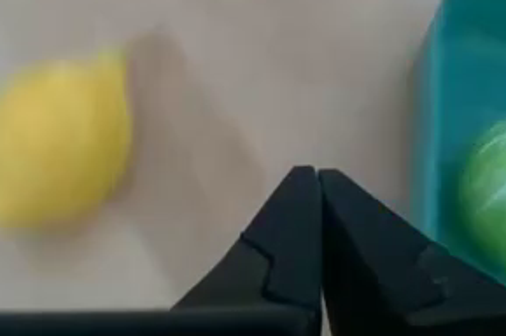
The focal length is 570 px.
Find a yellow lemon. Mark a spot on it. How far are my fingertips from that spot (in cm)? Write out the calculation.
Where the fingertips would meet: at (323, 199), depth ≈ 11.0 cm
Yellow lemon: at (58, 123), depth ≈ 14.9 cm
Forward = object depth - fingertip depth = 14.9 - 11.0 = 3.9 cm
Right of the fingertips ≈ -6.6 cm
Down from the fingertips ≈ -1.3 cm
Distance = √(forward² + right² + down²) = √(3.9² + (-6.6)² + (-1.3)²) = 7.8 cm
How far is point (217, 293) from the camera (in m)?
0.062
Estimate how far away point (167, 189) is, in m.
0.182
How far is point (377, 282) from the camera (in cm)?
6.7
